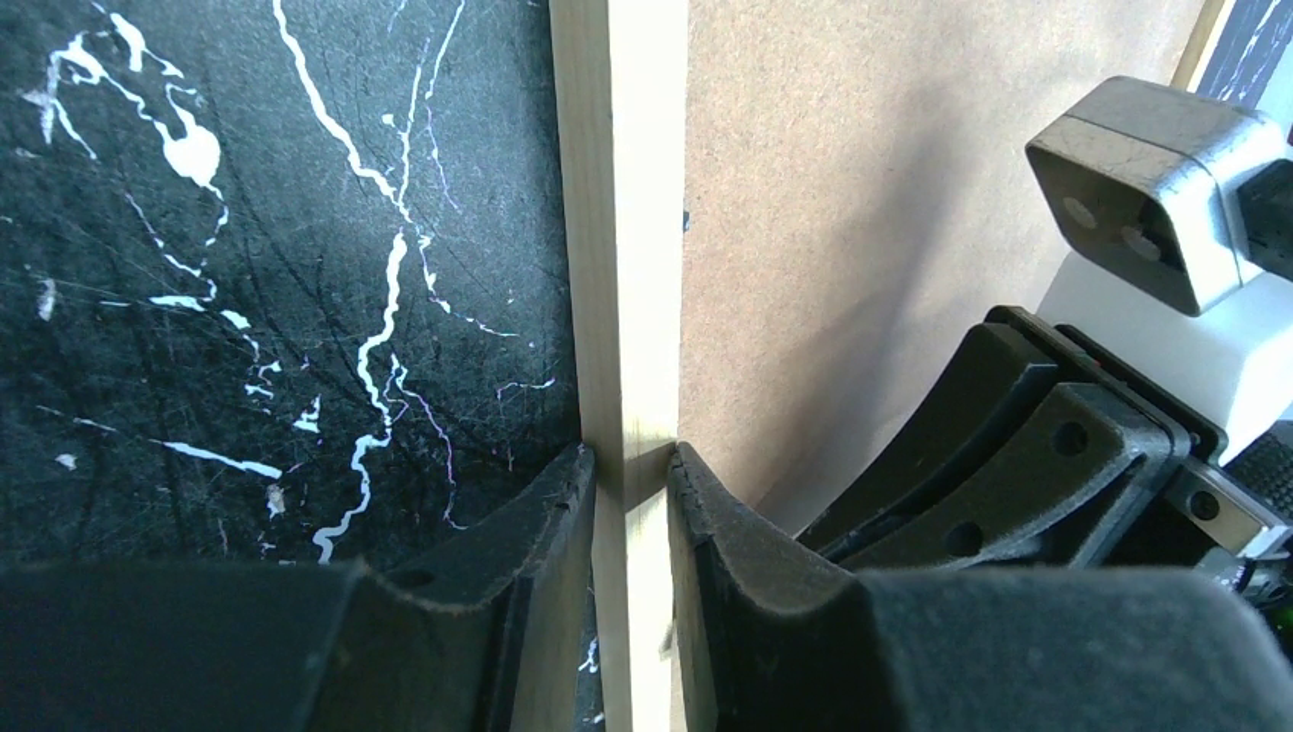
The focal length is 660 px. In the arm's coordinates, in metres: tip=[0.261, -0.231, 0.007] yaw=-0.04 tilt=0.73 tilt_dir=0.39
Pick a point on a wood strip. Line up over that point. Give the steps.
Wood strip: pixel (616, 37)
Where the gripper would land: (624, 451)
Error right in the image ≈ -0.003 m
Error up in the image ≈ 0.085 m
Image right, in the arm's axes = (cos(yaw), sin(yaw)) = (cos(-0.04), sin(-0.04)) = (0.999, -0.040)
Image up, in the arm's axes = (-sin(yaw), cos(yaw)) = (0.040, 0.999)
Move = error right × image right + error up × image up = -0.003 × (0.999, -0.040) + 0.085 × (0.040, 0.999) = (0.000, 0.085) m
Target = tip + move = (0.261, -0.231) + (0.000, 0.085) = (0.261, -0.146) m
Distance to move = √(0.000² + 0.085²) = 0.085 m
Lined up before the move (within 0.02 m)? 0.085 ≥ 0.02, so no
